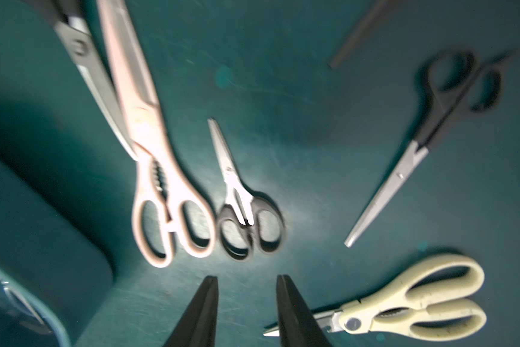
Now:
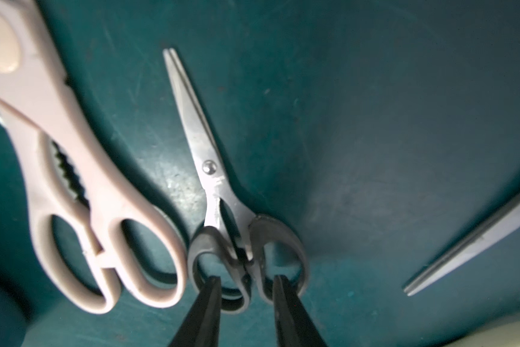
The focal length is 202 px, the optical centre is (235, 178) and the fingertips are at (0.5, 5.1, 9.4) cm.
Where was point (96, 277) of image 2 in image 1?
[163, 239]
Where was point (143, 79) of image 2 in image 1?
[198, 131]
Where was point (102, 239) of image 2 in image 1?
[172, 213]
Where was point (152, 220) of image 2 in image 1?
[200, 201]
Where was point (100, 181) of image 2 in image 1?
[176, 180]
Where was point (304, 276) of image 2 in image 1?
[283, 236]
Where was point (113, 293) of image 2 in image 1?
[172, 251]
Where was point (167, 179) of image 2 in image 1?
[207, 180]
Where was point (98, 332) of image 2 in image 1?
[154, 290]
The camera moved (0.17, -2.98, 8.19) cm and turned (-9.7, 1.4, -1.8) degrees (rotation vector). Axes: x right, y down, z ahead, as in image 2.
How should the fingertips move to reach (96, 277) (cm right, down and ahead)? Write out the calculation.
Same point in image 1: (163, 239)
Lens distortion: small
Without the rotation = (163, 239) rotated by (9.7, -1.4, 1.8) degrees = (159, 201)
Parallax in y = 201 - 277 = -76 px
Pixels from centre = 201 - 178 = 23 px
Depth = (focal length * move down - pixels from centre * move ahead) / parallax = (202 * (-2.98) - 23 * 8.19) / (-76) = (-601.96 - 188.37) / (-76) = -790.33 / (-76) = 10.4 cm
Right of the camera: about -7.2 cm
Down from the camera: about 4.8 cm
From the fingertips = (right, down, depth) - fingertips = (-7.2, 4.8, 10.4) - (0.5, 5.1, 9.4) = (-7.7, -0.3, 1.0) cm
Between the fingers? no
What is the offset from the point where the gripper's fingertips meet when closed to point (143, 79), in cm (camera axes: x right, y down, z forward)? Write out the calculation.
Same point in image 1: (198, 131)
Lens distortion: small
Without the rotation = (198, 131) rotated by (9.7, -1.4, 1.8) degrees = (193, 91)
Parallax in x = 193 - 143 = 50 px
Pixels from centre = 193 - 235 = -42 px
Depth = (focal length * move right - pixels from centre * move ahead) / parallax = (202 * 0.17 - (-42) * 8.19) / 50 = (34.34 - (-343.98)) / 50 = 378.32 / 50 = 7.6 cm
Right of the camera: about -3.5 cm
Down from the camera: about -3.4 cm
From the fingertips = (right, down, depth) - fingertips = (-3.5, -3.4, 7.6) - (0.5, 5.1, 9.4) = (-4.0, -8.5, -1.8) cm
Between the fingers? no
